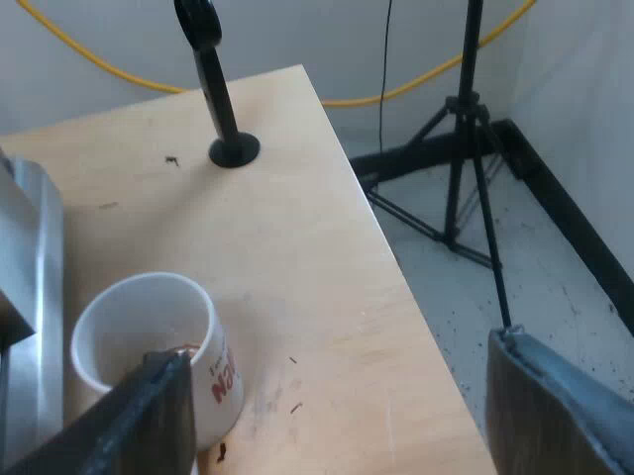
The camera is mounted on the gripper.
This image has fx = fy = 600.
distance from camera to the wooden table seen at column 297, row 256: 495 mm
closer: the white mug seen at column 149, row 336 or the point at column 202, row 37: the white mug seen at column 149, row 336
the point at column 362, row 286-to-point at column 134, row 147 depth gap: 130 mm
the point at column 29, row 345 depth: 396 mm
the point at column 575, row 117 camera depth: 1271 mm
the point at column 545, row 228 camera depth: 1458 mm
